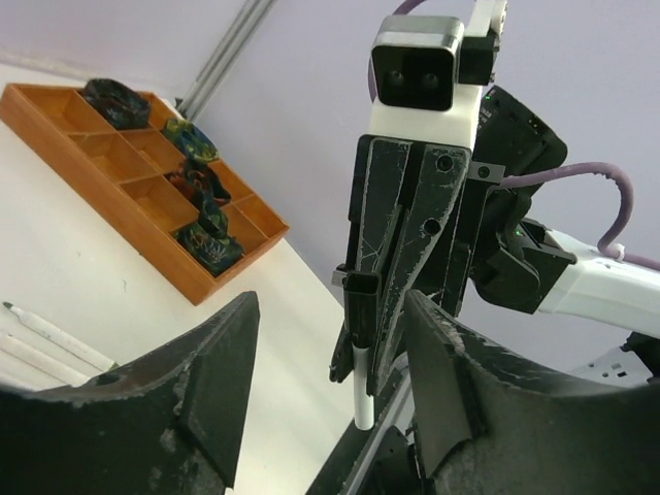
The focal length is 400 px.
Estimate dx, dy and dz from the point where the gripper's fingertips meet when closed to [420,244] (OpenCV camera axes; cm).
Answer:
(4.2, -2.0, 4.2)

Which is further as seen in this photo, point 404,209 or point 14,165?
point 14,165

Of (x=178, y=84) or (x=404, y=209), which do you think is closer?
(x=404, y=209)

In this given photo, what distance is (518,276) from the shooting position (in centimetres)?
28.9

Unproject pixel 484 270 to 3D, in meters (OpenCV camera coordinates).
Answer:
(0.107, 0.017, 0.291)

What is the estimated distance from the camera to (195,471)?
79mm

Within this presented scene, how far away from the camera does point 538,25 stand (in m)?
0.64

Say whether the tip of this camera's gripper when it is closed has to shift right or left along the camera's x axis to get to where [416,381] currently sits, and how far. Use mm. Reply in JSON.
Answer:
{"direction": "right", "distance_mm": 27}

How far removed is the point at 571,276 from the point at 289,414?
1.170ft

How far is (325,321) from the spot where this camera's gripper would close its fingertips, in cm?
55.3

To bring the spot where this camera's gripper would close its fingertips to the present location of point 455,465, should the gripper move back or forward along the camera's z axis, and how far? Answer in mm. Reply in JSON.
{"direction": "back", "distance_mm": 64}

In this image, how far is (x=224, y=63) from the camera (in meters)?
0.84

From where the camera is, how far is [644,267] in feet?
1.15

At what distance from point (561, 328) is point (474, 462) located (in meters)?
0.74

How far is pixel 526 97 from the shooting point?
2.172 ft

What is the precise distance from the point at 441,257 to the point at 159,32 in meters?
0.73

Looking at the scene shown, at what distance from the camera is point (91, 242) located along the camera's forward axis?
0.46 m

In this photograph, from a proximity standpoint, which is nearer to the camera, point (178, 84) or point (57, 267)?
point (57, 267)

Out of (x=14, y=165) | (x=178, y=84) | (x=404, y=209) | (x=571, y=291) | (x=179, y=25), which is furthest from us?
(x=178, y=84)

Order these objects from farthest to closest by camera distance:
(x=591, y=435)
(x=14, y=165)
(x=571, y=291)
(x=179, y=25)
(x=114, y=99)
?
(x=179, y=25) > (x=114, y=99) > (x=14, y=165) > (x=571, y=291) > (x=591, y=435)

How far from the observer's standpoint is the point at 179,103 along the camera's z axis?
883mm

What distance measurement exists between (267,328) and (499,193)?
15.50 inches

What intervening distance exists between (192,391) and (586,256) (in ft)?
1.11

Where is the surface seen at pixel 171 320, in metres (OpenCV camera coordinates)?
(-0.193, 0.086, 0.469)

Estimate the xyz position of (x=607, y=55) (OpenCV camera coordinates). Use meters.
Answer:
(0.417, -0.294, 0.611)

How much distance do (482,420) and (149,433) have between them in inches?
2.14

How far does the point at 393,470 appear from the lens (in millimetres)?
499
